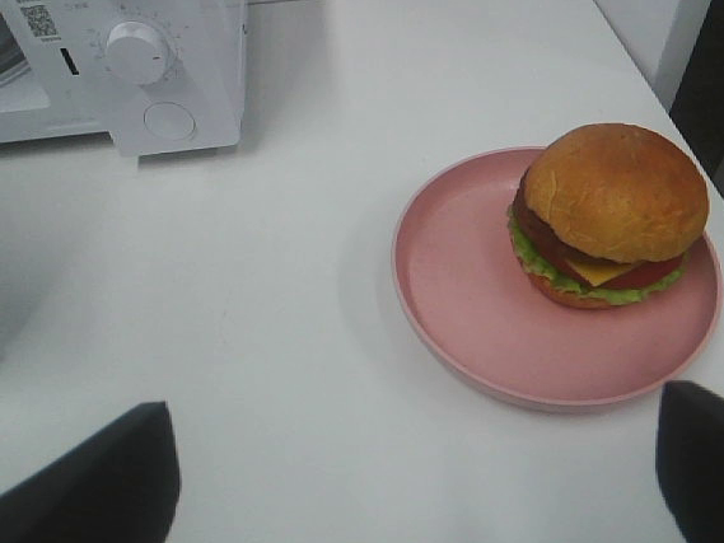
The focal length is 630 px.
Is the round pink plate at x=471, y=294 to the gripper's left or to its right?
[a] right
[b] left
[a]
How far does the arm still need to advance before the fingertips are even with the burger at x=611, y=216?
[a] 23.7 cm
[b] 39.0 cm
[a]
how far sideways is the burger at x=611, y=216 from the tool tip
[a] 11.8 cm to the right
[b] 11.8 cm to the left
[a]
